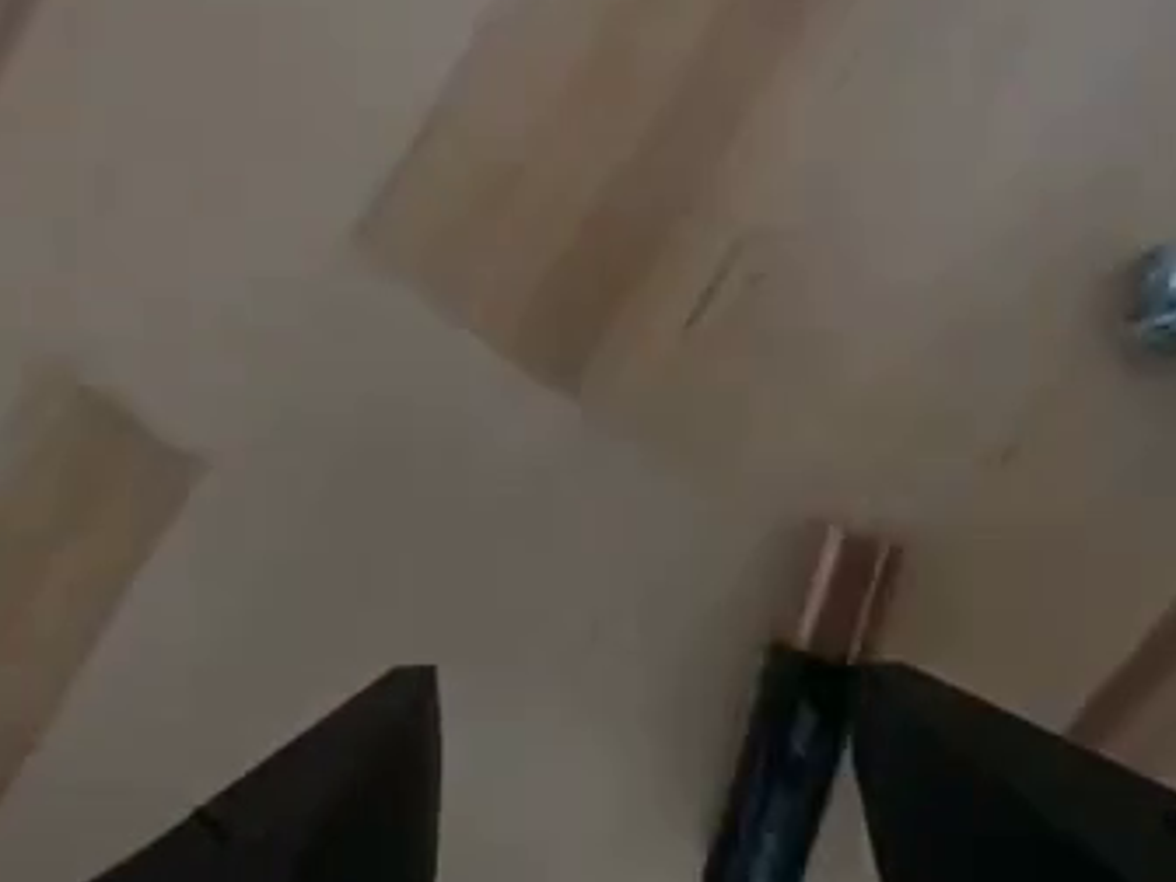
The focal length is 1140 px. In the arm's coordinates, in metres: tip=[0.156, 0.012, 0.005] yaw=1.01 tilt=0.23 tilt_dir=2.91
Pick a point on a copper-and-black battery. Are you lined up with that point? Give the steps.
Copper-and-black battery: pixel (799, 705)
Going straight down, the gripper lands at: (636, 678)
Error right in the image ≈ 0.017 m
Error up in the image ≈ -0.002 m
Image right, in the arm's axes = (cos(yaw), sin(yaw)) = (cos(1.01), sin(1.01)) = (0.532, 0.847)
Image up, in the arm's axes = (-sin(yaw), cos(yaw)) = (-0.847, 0.532)
Move = error right × image right + error up × image up = 0.017 × (0.532, 0.847) + (-0.002) × (-0.847, 0.532) = (0.011, 0.013) m
Target = tip + move = (0.156, 0.012) + (0.011, 0.013) = (0.167, 0.025) m
Length of the move = √(0.011² + 0.013²) = 0.017 m
Lined up (within 0.02 m)? 0.017 < 0.02, so yes
